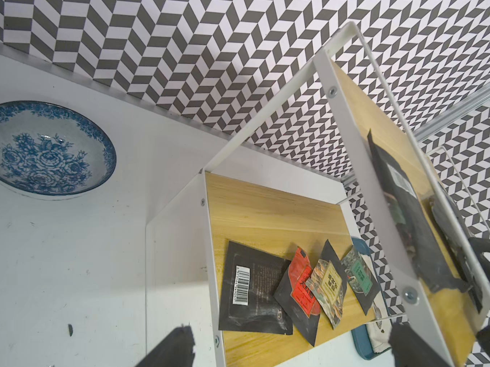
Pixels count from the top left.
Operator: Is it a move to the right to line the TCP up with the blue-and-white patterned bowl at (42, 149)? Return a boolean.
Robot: false
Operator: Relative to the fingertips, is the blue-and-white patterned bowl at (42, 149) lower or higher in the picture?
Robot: higher
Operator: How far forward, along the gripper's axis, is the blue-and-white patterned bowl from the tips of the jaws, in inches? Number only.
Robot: 8.9
